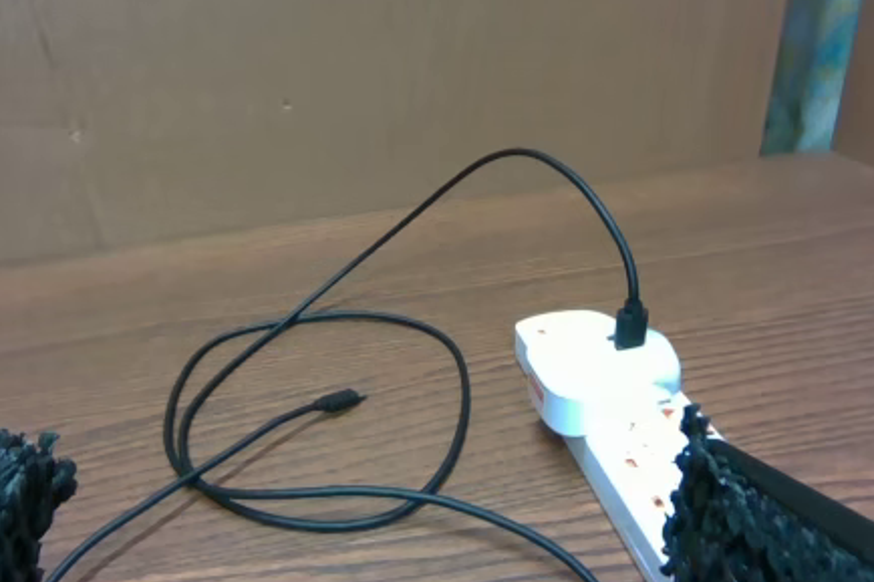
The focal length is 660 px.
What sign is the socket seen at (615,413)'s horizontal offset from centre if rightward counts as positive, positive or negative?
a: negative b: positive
b
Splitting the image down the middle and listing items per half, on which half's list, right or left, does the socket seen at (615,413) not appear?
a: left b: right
a
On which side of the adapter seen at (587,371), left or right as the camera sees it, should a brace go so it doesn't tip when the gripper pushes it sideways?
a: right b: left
a
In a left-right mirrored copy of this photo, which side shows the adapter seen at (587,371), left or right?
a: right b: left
b
